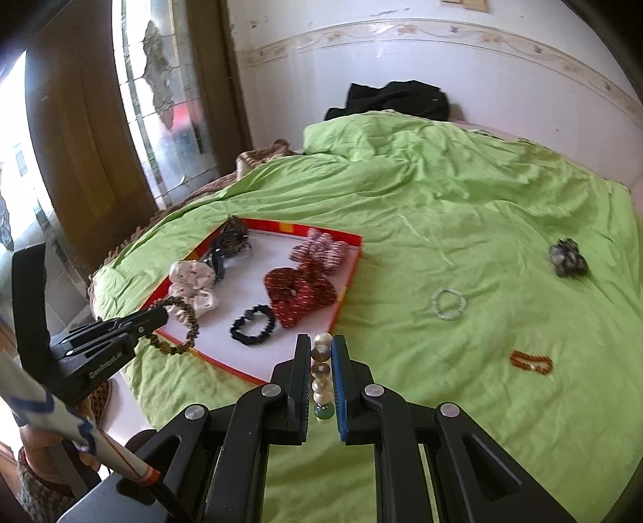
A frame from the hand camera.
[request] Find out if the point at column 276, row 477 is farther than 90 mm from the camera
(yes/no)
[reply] yes
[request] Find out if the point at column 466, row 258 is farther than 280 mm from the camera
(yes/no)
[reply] yes
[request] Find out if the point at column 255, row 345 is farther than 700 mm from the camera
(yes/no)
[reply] no
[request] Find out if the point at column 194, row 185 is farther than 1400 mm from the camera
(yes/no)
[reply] no
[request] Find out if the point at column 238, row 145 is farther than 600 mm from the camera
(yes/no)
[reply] yes
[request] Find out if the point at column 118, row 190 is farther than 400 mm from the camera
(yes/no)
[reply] yes
